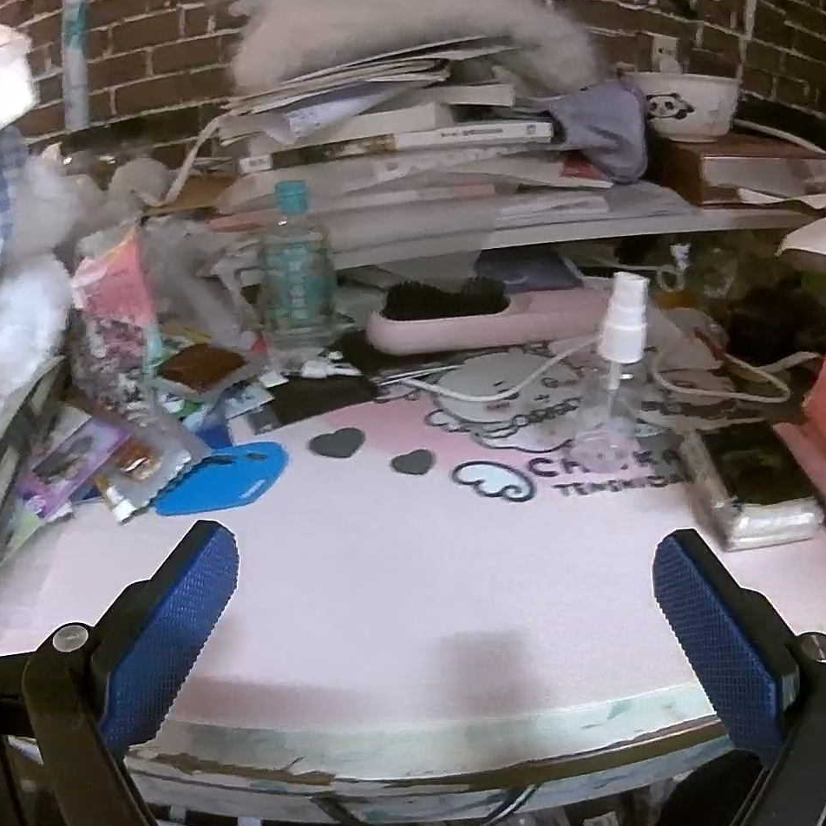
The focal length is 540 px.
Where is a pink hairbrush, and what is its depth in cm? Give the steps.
Location: (473, 313)
Edges: (485, 278), (488, 346)
Size in the image = sqrt((488 - 485)^2 + (346 - 278)^2) = 68 px
Physical size ≈ 4.7 cm
Depth = focal length * physical size / size in the image = 540 * 4.7 / 68 = 37.3 cm
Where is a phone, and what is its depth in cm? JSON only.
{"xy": [752, 477], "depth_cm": 22.4}
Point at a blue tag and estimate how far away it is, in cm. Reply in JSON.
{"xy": [224, 477], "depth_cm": 24.6}
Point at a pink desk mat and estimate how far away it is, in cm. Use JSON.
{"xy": [440, 555], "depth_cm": 21.3}
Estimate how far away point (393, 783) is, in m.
0.132
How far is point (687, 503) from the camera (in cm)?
23.6
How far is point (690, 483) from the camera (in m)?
0.248
